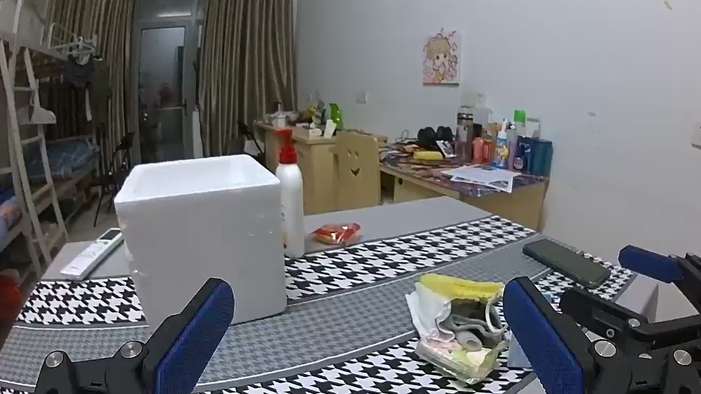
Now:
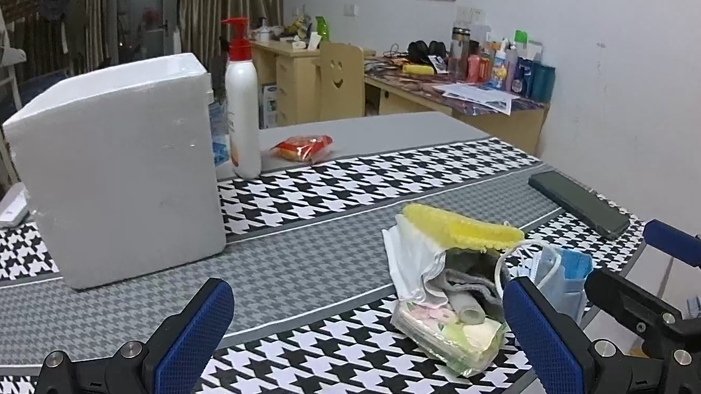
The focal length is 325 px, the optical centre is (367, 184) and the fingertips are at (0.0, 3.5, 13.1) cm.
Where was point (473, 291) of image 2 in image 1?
[473, 328]
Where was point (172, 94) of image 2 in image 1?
[258, 196]
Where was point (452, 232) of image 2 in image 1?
[455, 289]
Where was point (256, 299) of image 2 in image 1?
[315, 343]
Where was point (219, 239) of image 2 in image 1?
[282, 302]
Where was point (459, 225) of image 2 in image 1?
[461, 285]
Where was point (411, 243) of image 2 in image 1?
[426, 300]
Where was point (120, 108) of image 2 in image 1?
[216, 203]
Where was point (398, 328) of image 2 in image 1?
[420, 357]
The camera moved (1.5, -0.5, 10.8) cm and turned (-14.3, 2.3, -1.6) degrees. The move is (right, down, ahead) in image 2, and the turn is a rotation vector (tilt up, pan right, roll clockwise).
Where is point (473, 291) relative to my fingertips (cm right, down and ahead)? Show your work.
Same point in image 1: (473, 328)
Lens distortion: too large to triangulate
Depth ≈ 21.9 cm
Right of the camera ≈ 7.7 cm
Down from the camera ≈ 7.7 cm
Offset = (right, down, depth) − fingertips = (7.7, 7.7, 21.9) − (0.0, 3.5, 13.1) = (7.7, 4.2, 8.8) cm
Between the fingers? no
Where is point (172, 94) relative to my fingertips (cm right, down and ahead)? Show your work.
Same point in image 1: (258, 196)
Lens distortion: too large to triangulate
Depth ≈ 18.7 cm
Right of the camera ≈ -13.3 cm
Down from the camera ≈ -6.2 cm
Offset = (right, down, depth) − fingertips = (-13.3, -6.2, 18.7) − (0.0, 3.5, 13.1) = (-13.3, -9.7, 5.6) cm
Between the fingers? no
